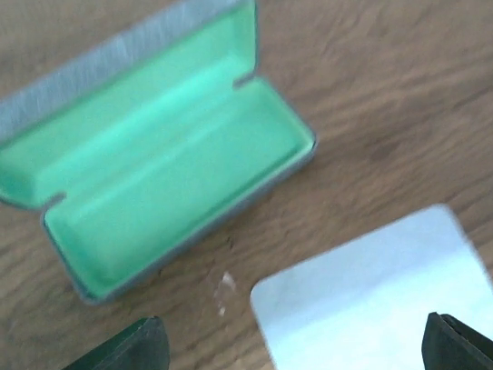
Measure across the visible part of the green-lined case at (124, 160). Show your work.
Actual size ≈ 15.6 cm
Endpoints: (39, 209), (264, 80)
Size in pixels = sqrt((264 - 39)^2 + (209 - 80)^2) = 259 px
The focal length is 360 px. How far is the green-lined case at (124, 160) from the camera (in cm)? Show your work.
Distance = focal length * actual size / size in pixels = 360 * 15.6 / 259 = 21.7 cm
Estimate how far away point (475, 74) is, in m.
0.252
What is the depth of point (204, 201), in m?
0.223
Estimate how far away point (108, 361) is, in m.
0.067
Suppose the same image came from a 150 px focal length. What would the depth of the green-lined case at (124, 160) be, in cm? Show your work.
Distance = focal length * actual size / size in pixels = 150 * 15.6 / 259 = 9.0 cm
